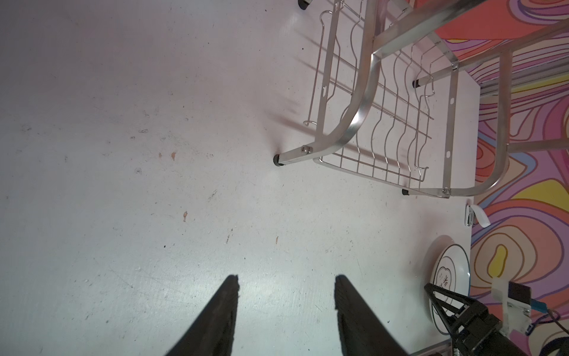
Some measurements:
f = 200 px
Okay, the surface at (x=428, y=128) versus the surface at (x=53, y=186): which one's closer to the camera? surface at (x=53, y=186)
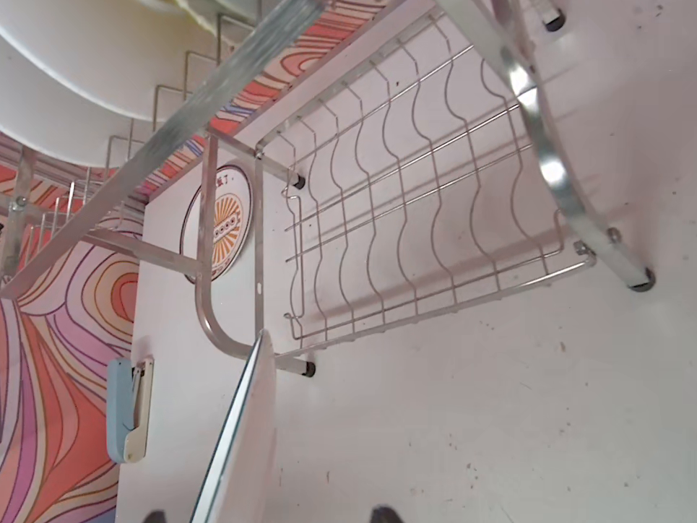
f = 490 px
Okay, the surface at (x=648, y=214) versus the surface at (x=300, y=519): which one's closer to the camera? surface at (x=648, y=214)
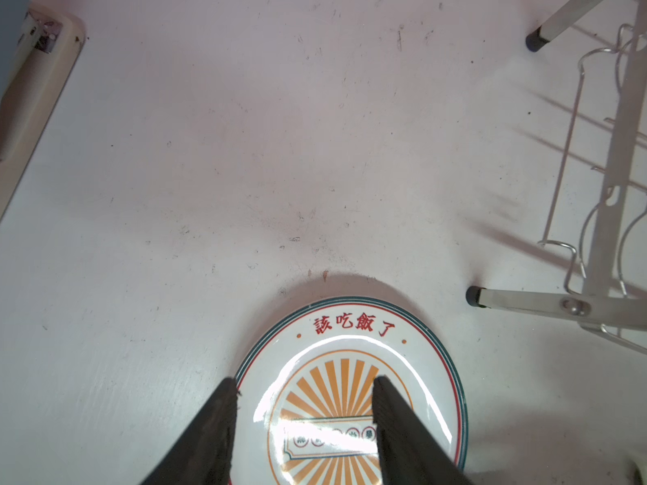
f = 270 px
Okay, the surface at (x=67, y=325) versus the surface at (x=220, y=402): which one's closer to the camera? surface at (x=220, y=402)
